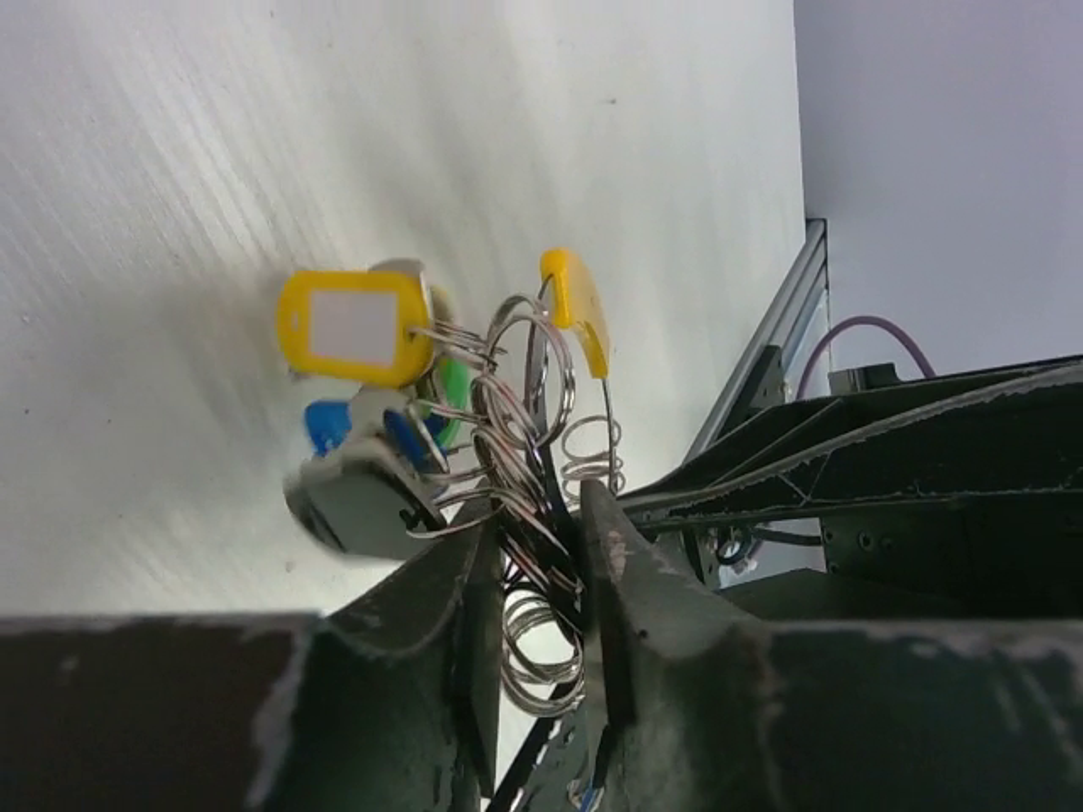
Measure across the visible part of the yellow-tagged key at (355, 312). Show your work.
Actual size ≈ 2.3 cm
Opposite edges: (355, 273), (355, 379)
Size in the image = 379 − 273 = 106 px
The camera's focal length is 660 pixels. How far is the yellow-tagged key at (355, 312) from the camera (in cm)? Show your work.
Distance from the camera = focal length × actual size ÷ size in the image = 660 × 2.3 ÷ 106 = 14.3 cm
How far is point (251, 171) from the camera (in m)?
0.150
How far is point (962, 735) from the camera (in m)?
0.030
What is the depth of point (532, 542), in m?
0.124
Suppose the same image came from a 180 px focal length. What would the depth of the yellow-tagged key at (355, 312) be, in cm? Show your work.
Distance from the camera = focal length × actual size ÷ size in the image = 180 × 2.3 ÷ 106 = 3.9 cm
